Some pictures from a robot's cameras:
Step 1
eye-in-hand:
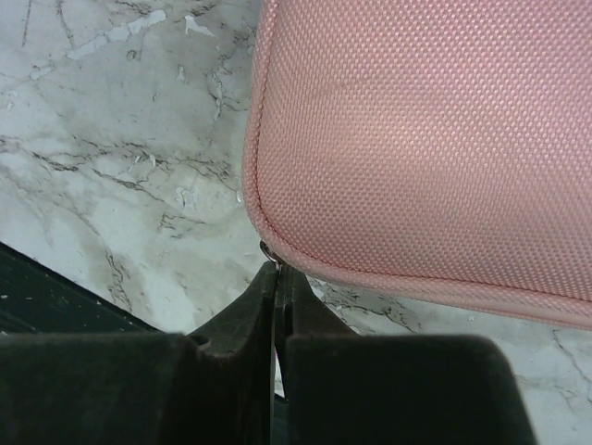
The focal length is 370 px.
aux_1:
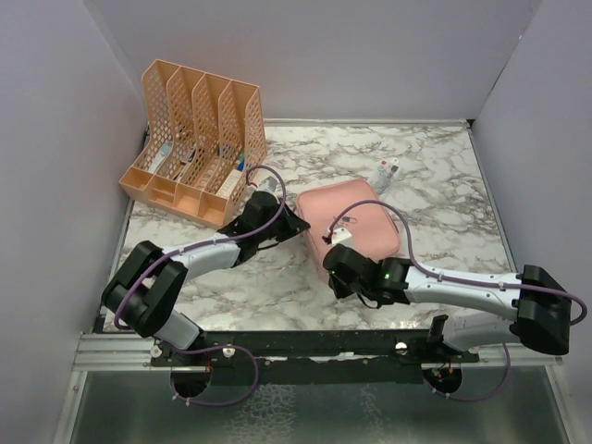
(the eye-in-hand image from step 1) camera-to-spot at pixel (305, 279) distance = 120 millimetres
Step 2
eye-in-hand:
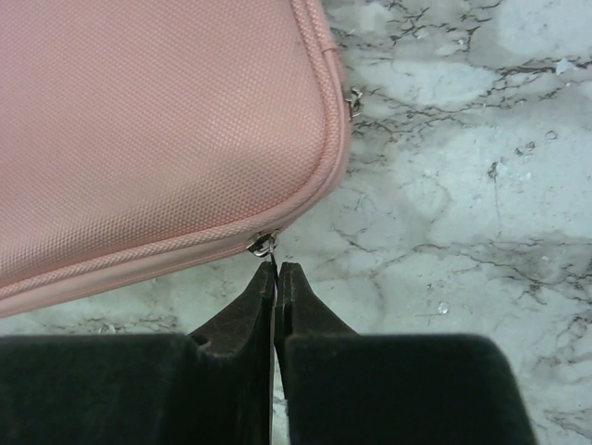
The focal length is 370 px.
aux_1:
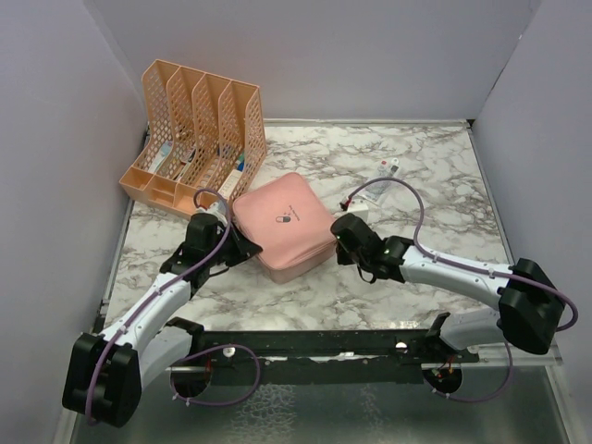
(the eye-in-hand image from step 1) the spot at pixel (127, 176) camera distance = 215 millimetres
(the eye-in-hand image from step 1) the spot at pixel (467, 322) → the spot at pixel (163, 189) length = 192 millimetres
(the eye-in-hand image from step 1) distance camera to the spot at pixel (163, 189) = 214 millimetres
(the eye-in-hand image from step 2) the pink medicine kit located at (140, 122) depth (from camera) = 126 millimetres
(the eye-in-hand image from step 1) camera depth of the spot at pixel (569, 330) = 199 millimetres
